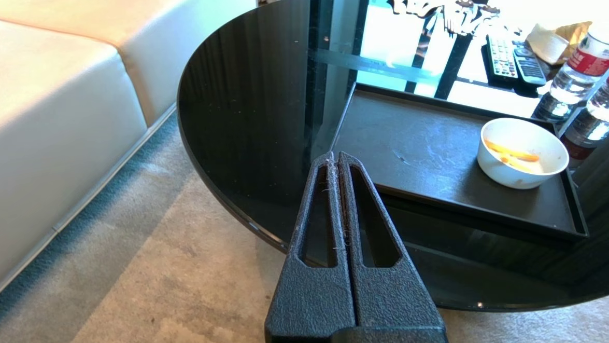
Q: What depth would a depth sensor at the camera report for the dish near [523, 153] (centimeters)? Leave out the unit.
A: 52.9
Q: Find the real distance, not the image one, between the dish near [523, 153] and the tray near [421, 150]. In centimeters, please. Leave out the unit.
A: 16.1
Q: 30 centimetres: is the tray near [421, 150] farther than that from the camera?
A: Yep.
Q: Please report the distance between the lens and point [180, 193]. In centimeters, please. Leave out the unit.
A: 102.8
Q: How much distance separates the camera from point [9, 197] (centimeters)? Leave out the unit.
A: 65.1
